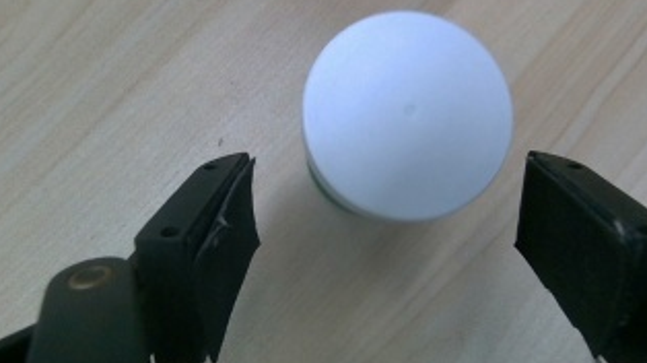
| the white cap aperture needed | 1.6 in. |
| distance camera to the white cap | 3.3 in. |
